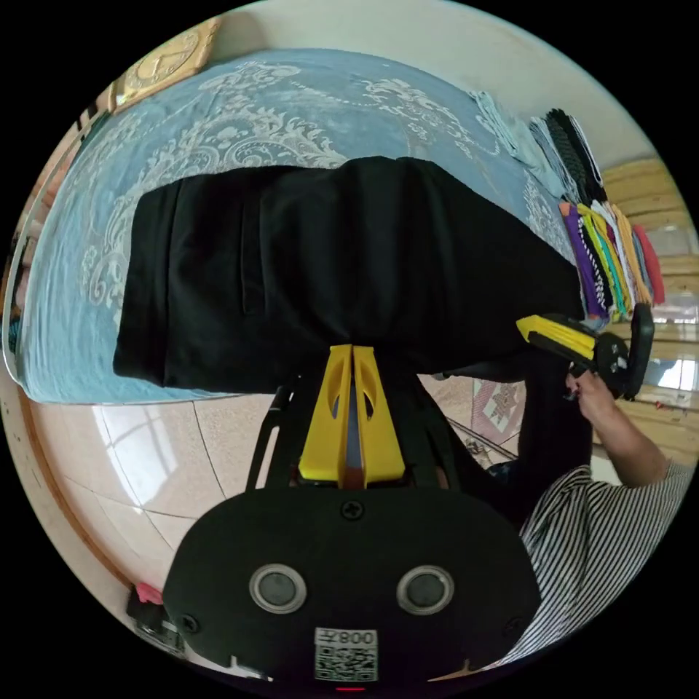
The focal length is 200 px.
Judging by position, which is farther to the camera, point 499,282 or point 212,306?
point 499,282

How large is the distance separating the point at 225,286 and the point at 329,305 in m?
0.106

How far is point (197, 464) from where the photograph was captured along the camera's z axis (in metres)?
0.750

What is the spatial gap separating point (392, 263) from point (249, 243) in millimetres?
157

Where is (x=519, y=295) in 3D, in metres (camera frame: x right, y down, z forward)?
(0.325, -0.119, 0.310)

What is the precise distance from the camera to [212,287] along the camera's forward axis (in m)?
0.164

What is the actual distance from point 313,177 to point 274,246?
0.106 metres

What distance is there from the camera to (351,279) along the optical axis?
0.674 feet

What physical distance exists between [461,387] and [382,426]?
4.002 ft

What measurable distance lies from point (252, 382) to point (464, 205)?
1.366ft

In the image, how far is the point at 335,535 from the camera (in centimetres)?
4.1

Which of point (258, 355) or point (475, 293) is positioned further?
point (475, 293)

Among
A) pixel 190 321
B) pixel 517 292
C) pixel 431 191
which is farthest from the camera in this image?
pixel 517 292

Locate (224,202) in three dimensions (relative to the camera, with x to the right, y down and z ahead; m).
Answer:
(-0.142, -0.171, 0.160)

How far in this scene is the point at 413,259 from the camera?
0.229 metres

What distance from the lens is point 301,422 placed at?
7.8cm

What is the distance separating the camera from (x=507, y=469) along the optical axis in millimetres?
383

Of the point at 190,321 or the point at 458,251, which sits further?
the point at 458,251

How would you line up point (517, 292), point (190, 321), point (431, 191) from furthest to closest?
point (517, 292), point (431, 191), point (190, 321)

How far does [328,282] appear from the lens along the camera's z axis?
19.8 centimetres

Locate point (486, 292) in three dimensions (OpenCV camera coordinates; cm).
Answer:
(21.4, -10.4, 27.8)

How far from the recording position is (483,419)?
3.919 feet

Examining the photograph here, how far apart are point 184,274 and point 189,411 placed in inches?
35.00
